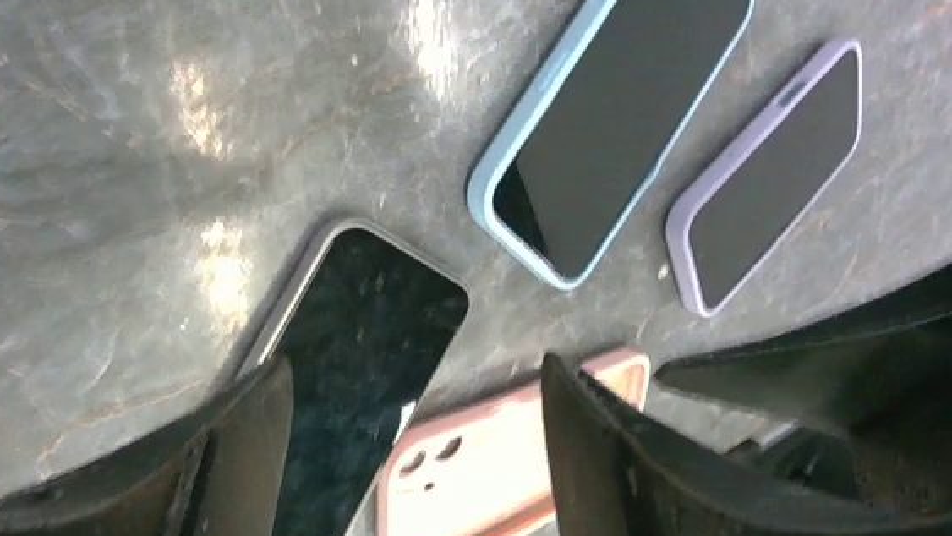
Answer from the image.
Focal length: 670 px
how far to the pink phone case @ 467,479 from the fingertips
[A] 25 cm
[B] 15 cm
B
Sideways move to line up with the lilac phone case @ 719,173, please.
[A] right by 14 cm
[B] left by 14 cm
A
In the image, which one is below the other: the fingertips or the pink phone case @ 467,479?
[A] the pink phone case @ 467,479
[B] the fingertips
A
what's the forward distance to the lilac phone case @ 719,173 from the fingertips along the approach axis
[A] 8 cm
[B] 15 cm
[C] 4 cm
B
